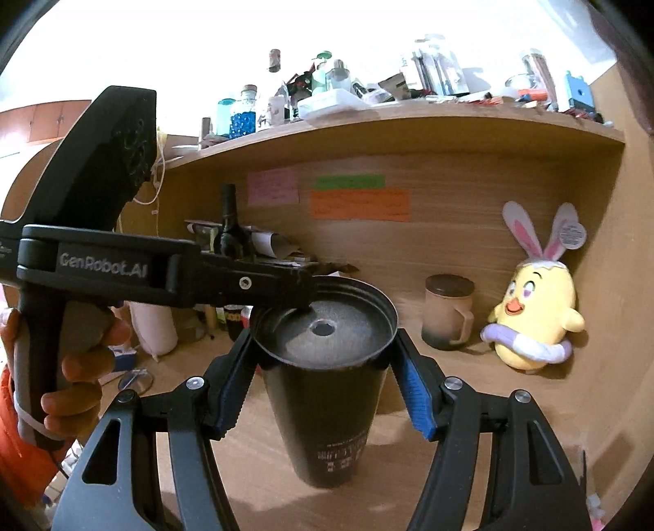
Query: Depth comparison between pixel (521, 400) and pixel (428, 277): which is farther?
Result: pixel (428, 277)
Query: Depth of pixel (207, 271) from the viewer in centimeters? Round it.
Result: around 8cm
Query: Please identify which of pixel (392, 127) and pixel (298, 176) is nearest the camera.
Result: pixel (392, 127)
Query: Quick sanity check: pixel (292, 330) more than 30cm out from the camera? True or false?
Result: false
